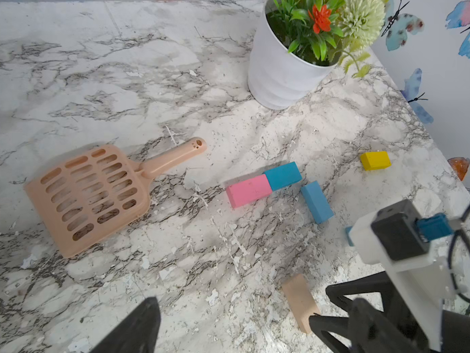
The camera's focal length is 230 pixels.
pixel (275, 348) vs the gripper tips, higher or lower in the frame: lower
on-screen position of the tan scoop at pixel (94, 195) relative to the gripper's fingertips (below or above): above
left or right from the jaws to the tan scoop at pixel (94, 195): left
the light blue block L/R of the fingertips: right
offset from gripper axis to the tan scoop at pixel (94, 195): left 16.6 cm and down 3.5 cm
